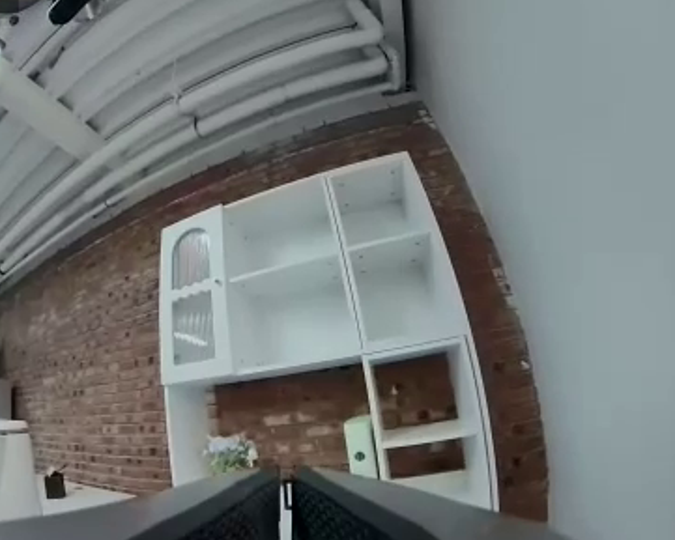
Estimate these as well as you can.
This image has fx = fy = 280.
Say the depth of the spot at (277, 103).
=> Its depth is about 1.359 meters.
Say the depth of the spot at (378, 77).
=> Its depth is about 1.439 meters.
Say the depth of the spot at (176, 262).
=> Its depth is about 1.002 meters.
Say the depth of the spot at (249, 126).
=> Its depth is about 1.484 meters.
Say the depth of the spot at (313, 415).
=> Its depth is about 1.005 meters.
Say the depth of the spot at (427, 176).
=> Its depth is about 1.358 meters.
